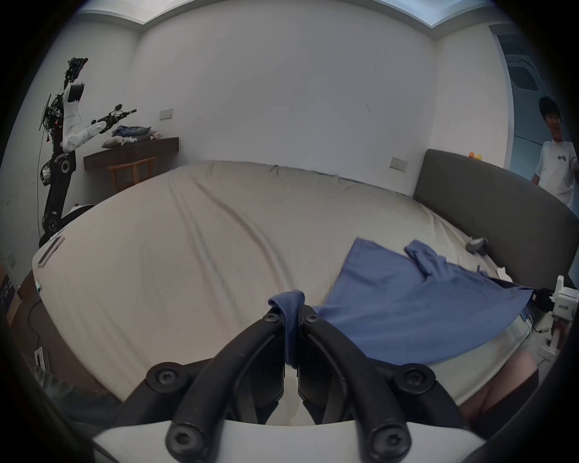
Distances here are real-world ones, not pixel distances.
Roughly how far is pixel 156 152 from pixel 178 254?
4.263ft

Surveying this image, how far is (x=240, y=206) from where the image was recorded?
0.579 metres

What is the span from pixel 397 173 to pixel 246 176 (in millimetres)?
1297

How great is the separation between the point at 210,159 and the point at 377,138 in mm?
1465

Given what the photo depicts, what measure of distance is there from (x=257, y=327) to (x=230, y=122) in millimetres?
1546

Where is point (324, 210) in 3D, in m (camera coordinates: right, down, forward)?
(0.132, -0.084, 0.649)

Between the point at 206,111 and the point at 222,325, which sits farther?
the point at 206,111

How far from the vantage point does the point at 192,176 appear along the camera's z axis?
0.861m

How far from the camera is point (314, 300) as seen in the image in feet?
0.916

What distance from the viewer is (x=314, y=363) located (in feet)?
0.227

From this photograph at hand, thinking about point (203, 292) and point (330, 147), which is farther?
point (330, 147)

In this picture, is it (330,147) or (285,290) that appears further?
(330,147)

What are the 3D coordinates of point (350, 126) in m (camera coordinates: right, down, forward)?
(0.491, -0.856, 1.160)

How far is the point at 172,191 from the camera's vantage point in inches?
24.93

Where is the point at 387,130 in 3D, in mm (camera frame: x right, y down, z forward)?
(819, -863, 1132)

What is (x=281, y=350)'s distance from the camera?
0.269ft

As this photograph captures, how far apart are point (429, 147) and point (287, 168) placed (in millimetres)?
1375

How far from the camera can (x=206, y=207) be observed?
0.532 metres

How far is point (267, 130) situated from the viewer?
1.227 m

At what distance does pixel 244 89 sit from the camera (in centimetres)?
104.2

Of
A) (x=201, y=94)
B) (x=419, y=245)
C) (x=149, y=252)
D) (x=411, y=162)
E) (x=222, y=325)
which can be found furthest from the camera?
(x=411, y=162)

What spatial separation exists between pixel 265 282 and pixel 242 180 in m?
0.698

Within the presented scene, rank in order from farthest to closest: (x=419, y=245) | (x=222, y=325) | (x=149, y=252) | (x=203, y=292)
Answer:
(x=419, y=245) > (x=149, y=252) > (x=203, y=292) > (x=222, y=325)
